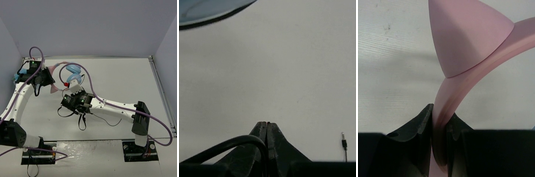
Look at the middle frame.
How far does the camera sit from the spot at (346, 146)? Approx. 17.6 in.
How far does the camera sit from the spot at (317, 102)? Approx. 16.9 in.
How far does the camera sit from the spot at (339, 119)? Approx. 17.8 in.
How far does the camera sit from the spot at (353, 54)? Approx. 19.5 in.
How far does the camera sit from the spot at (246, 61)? Approx. 14.5 in.
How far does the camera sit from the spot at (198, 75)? Approx. 12.9 in.
